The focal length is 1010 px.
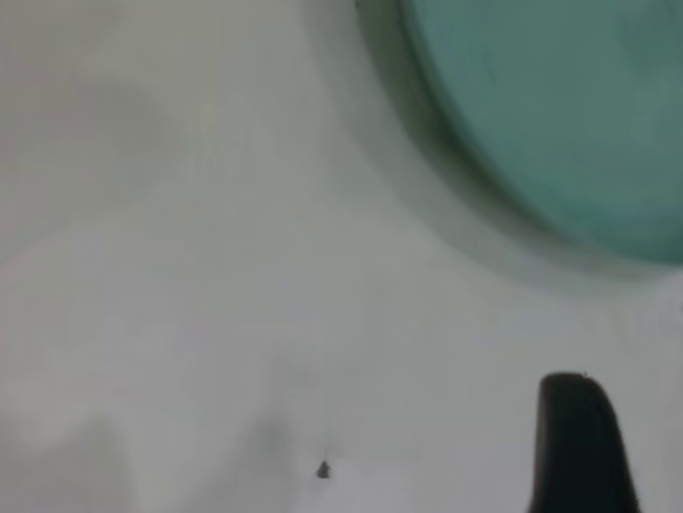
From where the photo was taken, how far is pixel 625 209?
1.127ft

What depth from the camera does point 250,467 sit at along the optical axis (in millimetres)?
277

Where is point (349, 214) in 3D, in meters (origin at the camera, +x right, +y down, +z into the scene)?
(0.002, -0.013, 0.306)

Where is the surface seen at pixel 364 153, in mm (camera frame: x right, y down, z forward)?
(7, -32, 312)

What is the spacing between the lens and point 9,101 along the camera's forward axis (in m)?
0.267

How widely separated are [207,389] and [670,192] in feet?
0.599

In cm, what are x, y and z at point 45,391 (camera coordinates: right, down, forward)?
(-7.3, 3.3, 25.8)

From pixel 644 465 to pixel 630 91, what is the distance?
131mm

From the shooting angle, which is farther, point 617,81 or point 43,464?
point 617,81

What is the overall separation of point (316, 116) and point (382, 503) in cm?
11.6

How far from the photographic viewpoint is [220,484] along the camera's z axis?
27.3 cm

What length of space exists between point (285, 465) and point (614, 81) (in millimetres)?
179

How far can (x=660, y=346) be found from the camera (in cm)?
35.3

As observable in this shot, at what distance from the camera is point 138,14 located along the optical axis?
28.7 centimetres

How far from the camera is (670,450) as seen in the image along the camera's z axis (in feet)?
1.135

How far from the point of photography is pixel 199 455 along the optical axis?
27.2 cm

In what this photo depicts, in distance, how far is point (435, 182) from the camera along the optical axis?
0.322 m

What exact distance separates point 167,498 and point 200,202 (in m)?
0.079

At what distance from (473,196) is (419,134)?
0.027 m
